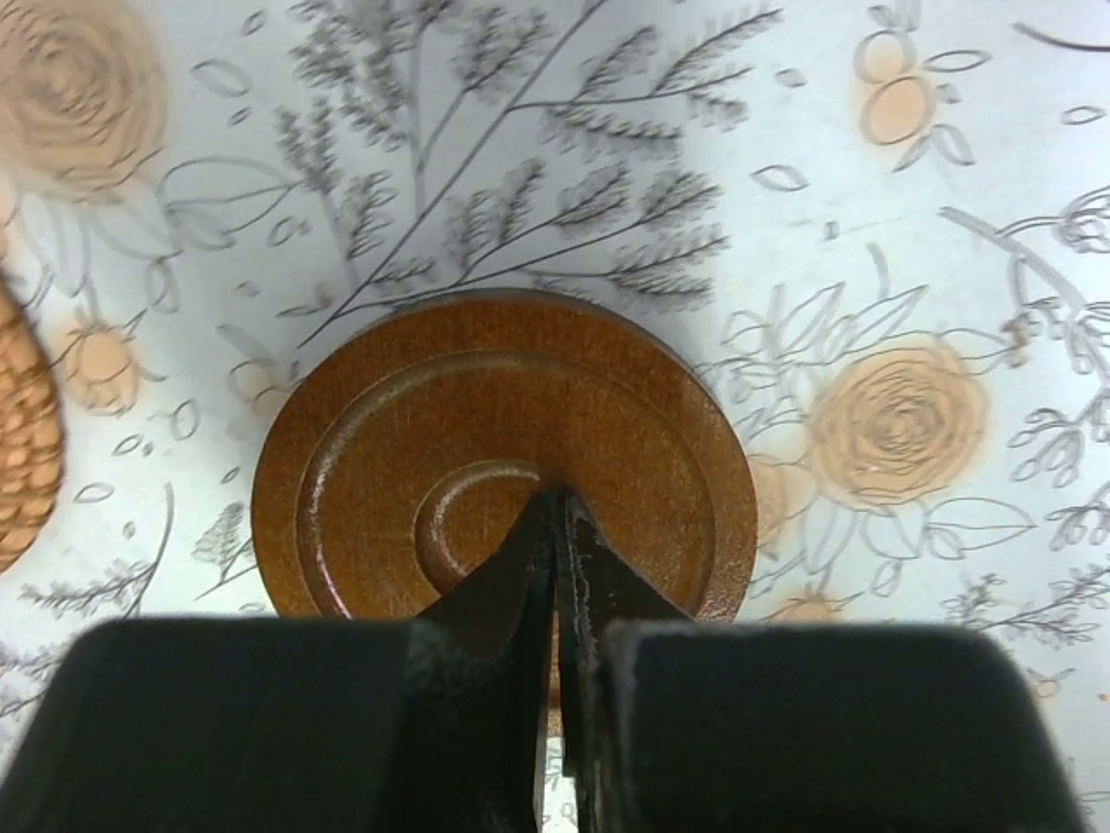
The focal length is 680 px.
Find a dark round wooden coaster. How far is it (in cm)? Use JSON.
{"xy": [403, 460], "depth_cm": 14.6}
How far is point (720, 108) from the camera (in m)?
0.13
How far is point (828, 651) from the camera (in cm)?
3.3
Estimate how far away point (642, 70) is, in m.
0.12
